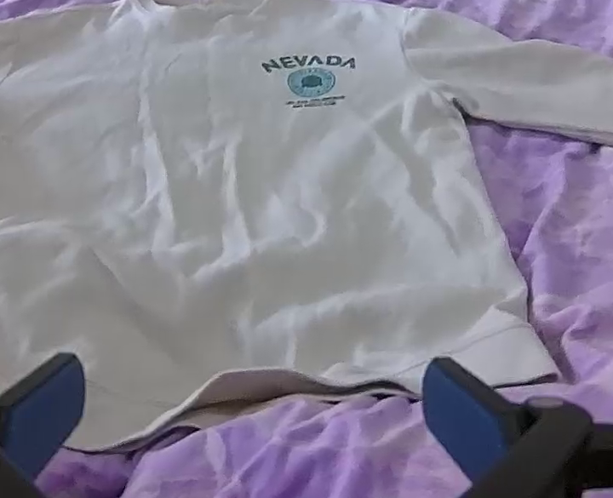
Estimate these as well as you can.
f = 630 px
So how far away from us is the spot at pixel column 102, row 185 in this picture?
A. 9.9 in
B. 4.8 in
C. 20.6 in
C
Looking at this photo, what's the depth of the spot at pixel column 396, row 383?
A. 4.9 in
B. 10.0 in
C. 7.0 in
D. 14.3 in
D
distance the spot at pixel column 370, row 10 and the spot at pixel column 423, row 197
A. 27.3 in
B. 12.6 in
B
